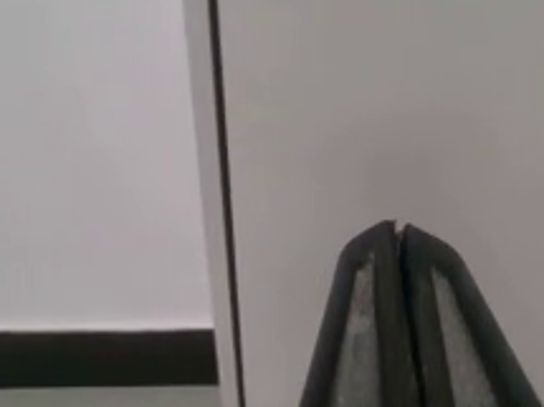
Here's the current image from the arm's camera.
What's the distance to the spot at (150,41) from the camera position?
~624 millimeters

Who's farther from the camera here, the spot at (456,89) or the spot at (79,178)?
The spot at (79,178)

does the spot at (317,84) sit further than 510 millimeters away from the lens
No

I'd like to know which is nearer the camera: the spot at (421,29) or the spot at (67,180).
The spot at (421,29)

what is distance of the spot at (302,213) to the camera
~359 millimeters

